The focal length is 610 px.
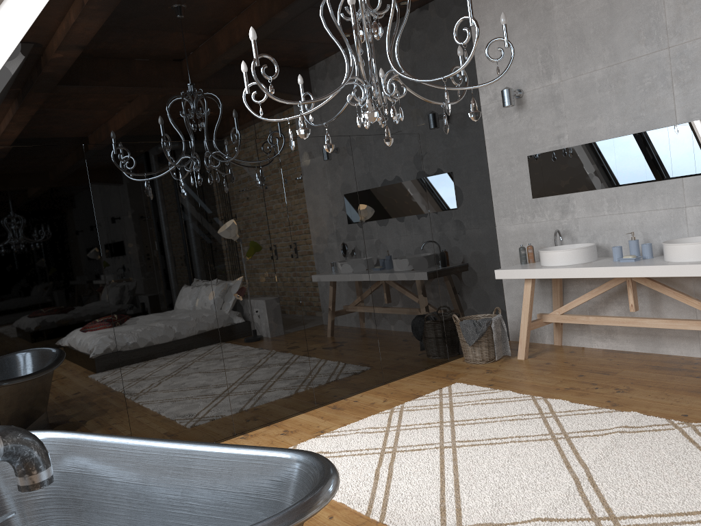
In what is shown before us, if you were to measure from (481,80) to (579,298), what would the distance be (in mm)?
2206

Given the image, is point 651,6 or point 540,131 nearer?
point 651,6

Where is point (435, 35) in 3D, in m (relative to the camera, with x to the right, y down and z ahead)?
(0.74, -2.00, 5.35)

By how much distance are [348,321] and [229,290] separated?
3.36ft

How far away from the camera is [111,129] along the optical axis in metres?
3.68

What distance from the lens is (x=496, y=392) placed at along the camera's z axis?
4227mm

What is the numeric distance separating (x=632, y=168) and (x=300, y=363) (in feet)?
9.51

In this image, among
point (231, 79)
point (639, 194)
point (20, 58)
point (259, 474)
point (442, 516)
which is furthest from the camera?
point (639, 194)

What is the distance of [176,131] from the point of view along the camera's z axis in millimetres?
3923

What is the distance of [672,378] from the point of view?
4.05 meters

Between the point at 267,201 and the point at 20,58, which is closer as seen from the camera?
the point at 20,58

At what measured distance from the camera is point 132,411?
12.2 ft

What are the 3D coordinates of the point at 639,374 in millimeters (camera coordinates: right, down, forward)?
(2012, 779, 4223)

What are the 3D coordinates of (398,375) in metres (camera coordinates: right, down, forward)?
(0.39, 0.92, 4.97)

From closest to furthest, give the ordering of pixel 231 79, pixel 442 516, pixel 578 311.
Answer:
1. pixel 442 516
2. pixel 231 79
3. pixel 578 311

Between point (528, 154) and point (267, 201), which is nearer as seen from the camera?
point (267, 201)

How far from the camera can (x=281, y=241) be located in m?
4.36

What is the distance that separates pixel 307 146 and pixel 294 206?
1.53ft

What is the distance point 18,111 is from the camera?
3388 millimetres

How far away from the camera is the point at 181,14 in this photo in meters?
3.97

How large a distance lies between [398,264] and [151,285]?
205 centimetres

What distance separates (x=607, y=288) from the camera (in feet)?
15.2

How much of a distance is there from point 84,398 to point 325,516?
1.66 metres
